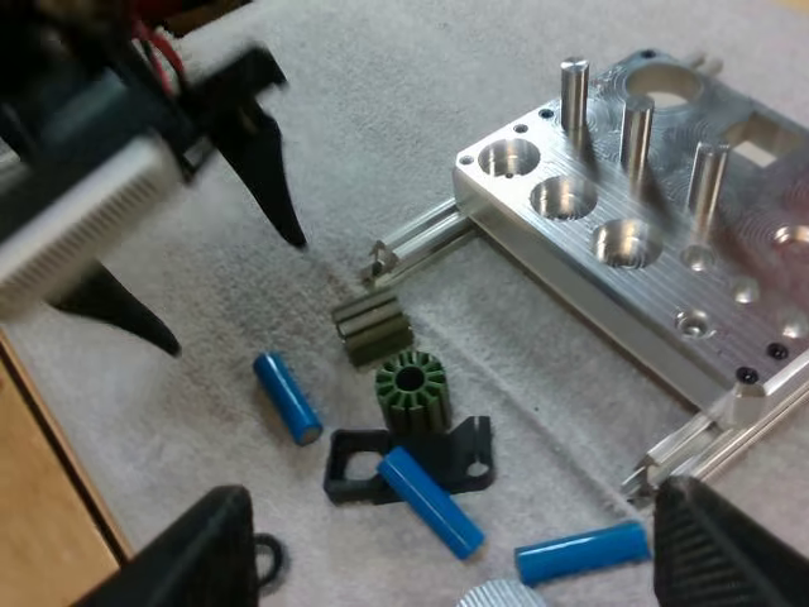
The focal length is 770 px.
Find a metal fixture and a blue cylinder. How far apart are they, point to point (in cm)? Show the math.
Metal fixture: pixel (372, 323), depth: about 46.4 cm
Blue cylinder: pixel (411, 483), depth: about 40.2 cm
Offset across the image: about 8.7 cm
Depth offset = 46.4 - 40.2 = 6.2 cm
Distance = sqrt(offset across the image^2 + depth offset^2) = sqrt(8.7^2 + 6.2^2) = 10.7 cm
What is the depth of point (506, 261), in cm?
53.2
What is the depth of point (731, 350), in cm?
39.2
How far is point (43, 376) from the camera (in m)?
0.51
